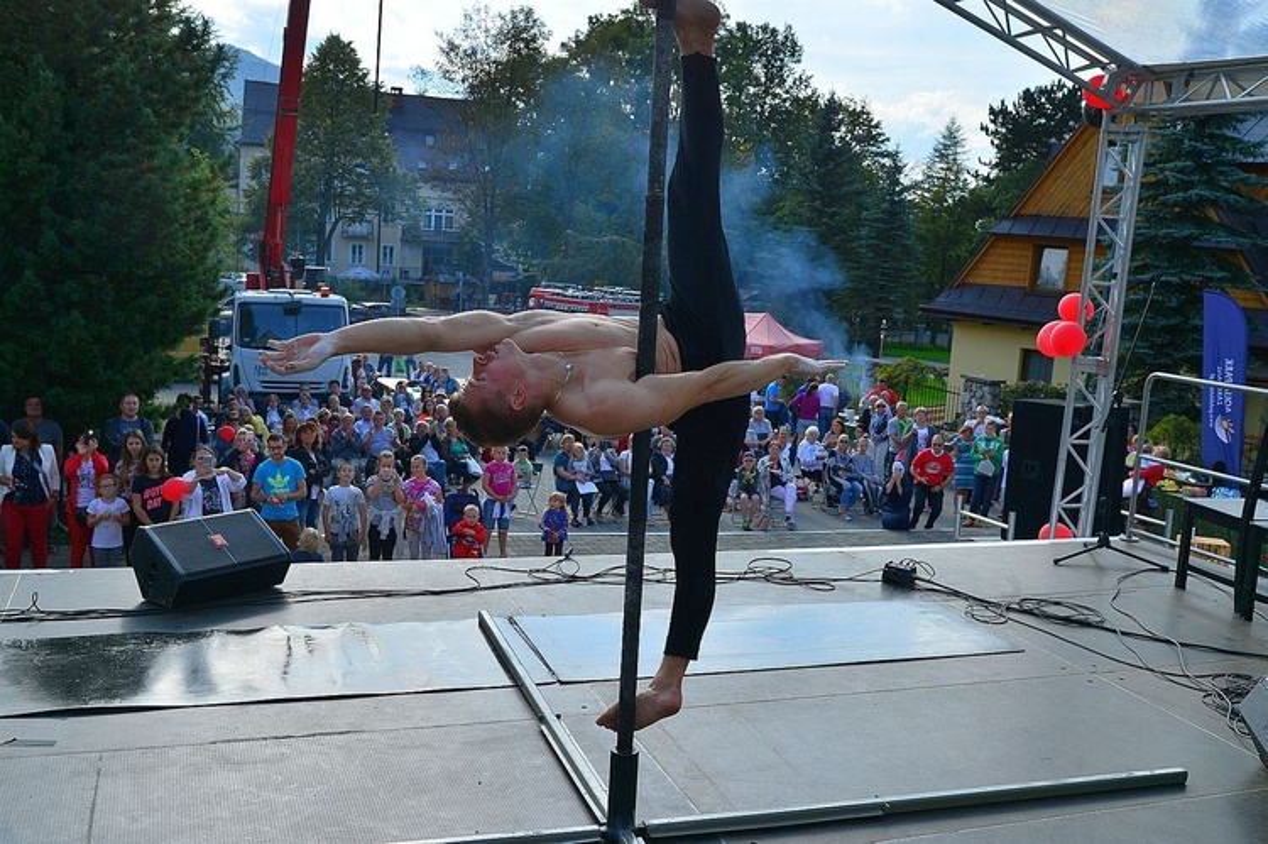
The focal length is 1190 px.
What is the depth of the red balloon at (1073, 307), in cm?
982.0
